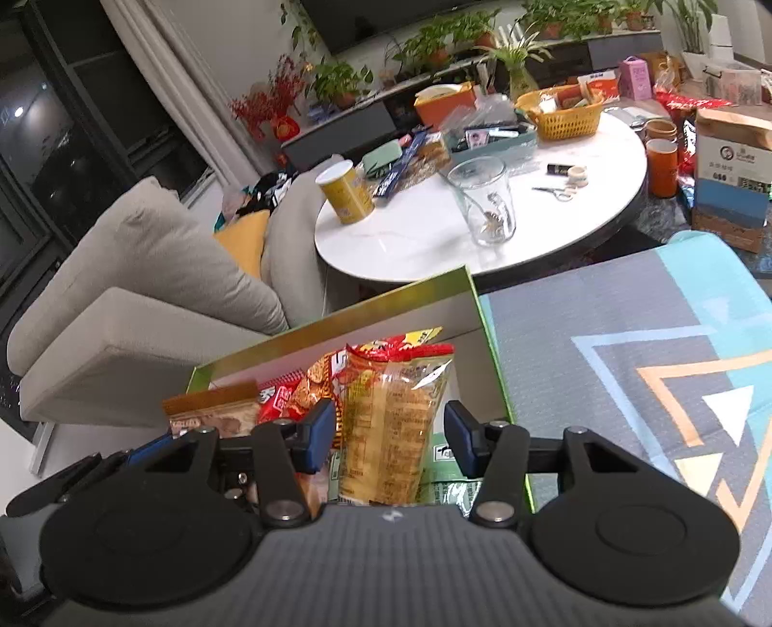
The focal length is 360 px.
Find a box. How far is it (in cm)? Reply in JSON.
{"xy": [443, 301], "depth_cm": 26.6}
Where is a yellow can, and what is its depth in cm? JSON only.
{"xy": [338, 181], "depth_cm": 66.9}
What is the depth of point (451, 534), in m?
0.050
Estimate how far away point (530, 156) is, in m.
0.570
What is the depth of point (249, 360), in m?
0.306
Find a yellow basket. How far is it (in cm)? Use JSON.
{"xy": [569, 123], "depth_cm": 57.7}
